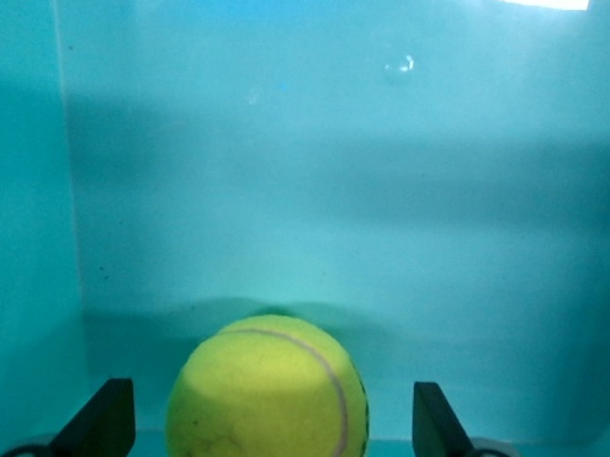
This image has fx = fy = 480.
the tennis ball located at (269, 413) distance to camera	140 mm
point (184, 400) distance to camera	145 mm
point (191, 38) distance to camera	148 mm
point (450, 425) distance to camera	121 mm
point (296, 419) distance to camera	140 mm
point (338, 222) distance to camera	168 mm
